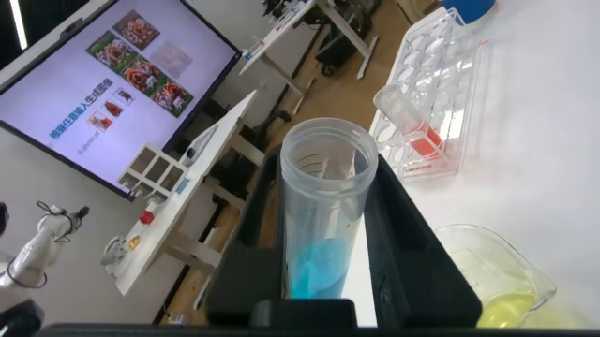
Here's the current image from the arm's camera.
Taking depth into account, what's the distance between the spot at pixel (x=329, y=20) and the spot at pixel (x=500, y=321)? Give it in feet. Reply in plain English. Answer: The estimated distance from the spot at pixel (x=500, y=321) to the spot at pixel (x=329, y=20) is 10.4 feet.
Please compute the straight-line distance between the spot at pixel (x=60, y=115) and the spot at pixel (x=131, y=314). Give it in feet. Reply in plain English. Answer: The segment joining the spot at pixel (x=60, y=115) and the spot at pixel (x=131, y=314) has a length of 5.8 feet.
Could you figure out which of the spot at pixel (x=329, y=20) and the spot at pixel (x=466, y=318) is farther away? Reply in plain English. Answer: Of the spot at pixel (x=329, y=20) and the spot at pixel (x=466, y=318), the more distant from the viewpoint is the spot at pixel (x=329, y=20).
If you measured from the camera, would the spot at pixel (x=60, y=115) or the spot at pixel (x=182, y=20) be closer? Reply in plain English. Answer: Of the spot at pixel (x=60, y=115) and the spot at pixel (x=182, y=20), nearest the camera position is the spot at pixel (x=60, y=115).
